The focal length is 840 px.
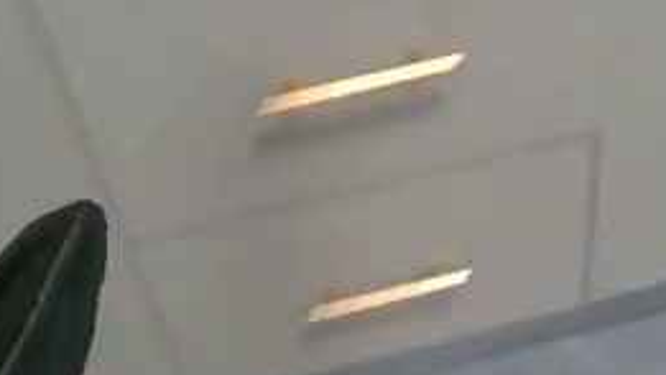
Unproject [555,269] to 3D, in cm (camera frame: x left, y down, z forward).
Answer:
(-22.8, 8.5, 84.7)

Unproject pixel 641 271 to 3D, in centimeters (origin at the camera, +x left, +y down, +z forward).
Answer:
(-33.3, 9.1, 88.3)

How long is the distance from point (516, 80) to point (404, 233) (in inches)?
6.85

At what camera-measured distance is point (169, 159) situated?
0.663 m

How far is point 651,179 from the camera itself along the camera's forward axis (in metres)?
0.798

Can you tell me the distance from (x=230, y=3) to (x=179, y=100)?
8.5cm

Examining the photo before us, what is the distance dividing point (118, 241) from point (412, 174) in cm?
25.5

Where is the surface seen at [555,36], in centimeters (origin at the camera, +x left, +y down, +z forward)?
(-17.8, -12.0, 67.1)

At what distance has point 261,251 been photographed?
0.742 m

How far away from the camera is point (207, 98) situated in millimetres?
638

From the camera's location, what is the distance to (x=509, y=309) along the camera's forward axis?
2.861ft

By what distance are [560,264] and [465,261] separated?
110mm

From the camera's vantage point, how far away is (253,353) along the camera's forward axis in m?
0.822

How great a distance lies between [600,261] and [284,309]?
0.332 meters

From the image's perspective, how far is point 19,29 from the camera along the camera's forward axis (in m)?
0.577

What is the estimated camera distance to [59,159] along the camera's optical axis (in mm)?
644

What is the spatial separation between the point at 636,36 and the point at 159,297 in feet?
1.532

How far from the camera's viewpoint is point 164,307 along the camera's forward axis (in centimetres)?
75.9
